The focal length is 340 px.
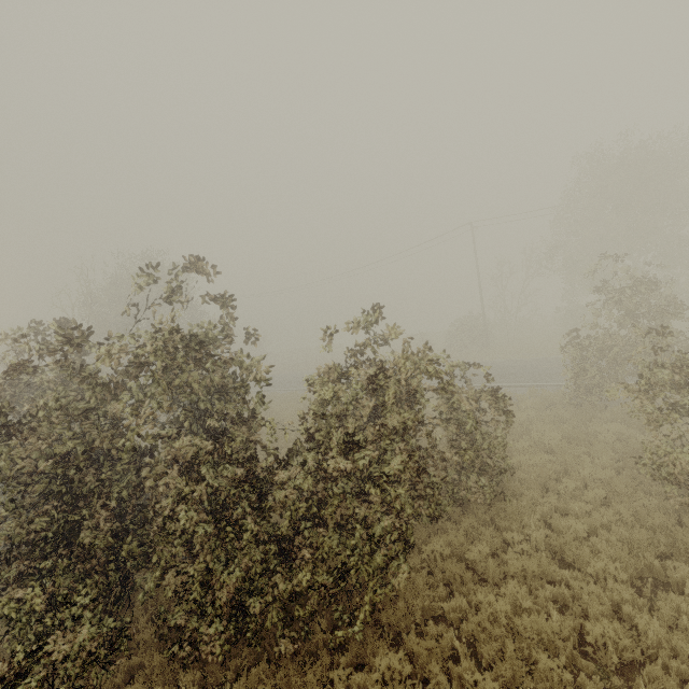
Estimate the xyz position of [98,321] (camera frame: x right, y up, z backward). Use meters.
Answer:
(-15.18, 1.43, -21.27)

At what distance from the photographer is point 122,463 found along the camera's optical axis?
303 inches

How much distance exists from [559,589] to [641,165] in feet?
93.7

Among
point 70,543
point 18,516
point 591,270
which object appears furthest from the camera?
point 591,270

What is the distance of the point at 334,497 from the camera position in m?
6.27

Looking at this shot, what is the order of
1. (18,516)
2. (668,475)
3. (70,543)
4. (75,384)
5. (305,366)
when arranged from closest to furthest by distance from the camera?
(18,516) < (70,543) < (668,475) < (75,384) < (305,366)

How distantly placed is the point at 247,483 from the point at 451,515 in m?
5.85

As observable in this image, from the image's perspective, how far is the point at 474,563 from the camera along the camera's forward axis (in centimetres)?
753

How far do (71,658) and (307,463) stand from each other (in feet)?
13.4

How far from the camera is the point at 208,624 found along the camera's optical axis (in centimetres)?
602

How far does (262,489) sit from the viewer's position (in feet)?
23.3

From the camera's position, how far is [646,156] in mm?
22922

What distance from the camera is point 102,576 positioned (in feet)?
22.1

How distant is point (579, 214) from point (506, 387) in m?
17.6

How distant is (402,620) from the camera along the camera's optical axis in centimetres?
623

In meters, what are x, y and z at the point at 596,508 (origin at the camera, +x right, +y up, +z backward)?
(6.21, -4.04, -8.48)

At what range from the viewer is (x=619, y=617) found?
19.7 ft

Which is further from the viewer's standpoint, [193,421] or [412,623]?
[193,421]

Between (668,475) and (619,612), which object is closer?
(619,612)

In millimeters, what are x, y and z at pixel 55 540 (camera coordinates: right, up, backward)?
(-5015, -3409, -5977)

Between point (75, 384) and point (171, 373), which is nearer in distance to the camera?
point (171, 373)
